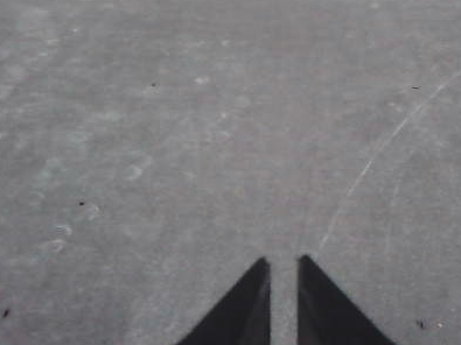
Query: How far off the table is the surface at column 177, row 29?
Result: 0 mm
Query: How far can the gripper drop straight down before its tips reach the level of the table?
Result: 117 mm
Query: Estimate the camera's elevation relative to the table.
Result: 211 mm
